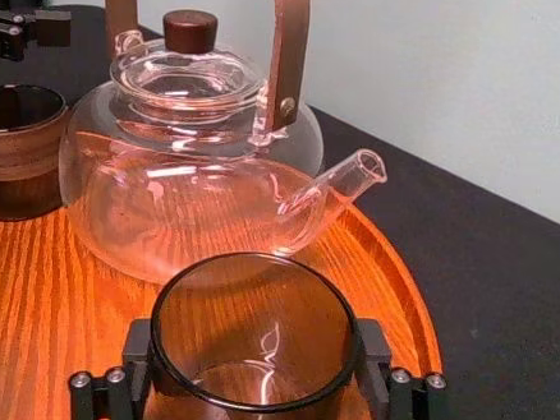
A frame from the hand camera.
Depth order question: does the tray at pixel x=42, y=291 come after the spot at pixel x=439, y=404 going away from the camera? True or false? true
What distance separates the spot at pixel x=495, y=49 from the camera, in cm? about 35.1 centimetres
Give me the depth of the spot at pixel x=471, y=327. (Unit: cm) about 26.3 centimetres
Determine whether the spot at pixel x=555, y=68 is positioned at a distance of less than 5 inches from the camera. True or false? false
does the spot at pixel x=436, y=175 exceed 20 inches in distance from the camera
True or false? false
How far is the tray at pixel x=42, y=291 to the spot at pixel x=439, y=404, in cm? about 18.8 centimetres
